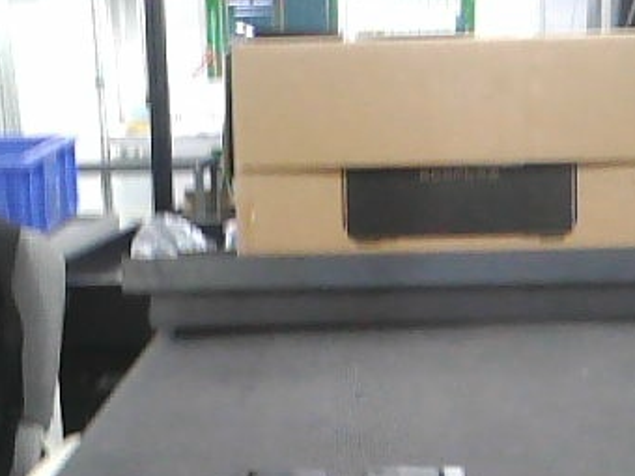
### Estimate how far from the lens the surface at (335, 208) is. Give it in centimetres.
About 92.3 cm

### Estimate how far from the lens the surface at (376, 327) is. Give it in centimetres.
About 93.3 cm

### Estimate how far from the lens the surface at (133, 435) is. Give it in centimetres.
About 66.8 cm

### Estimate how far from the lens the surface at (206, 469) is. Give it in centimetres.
About 60.0 cm

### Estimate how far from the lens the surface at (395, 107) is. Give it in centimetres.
About 91.7 cm

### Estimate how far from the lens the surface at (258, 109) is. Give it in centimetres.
About 91.4 cm

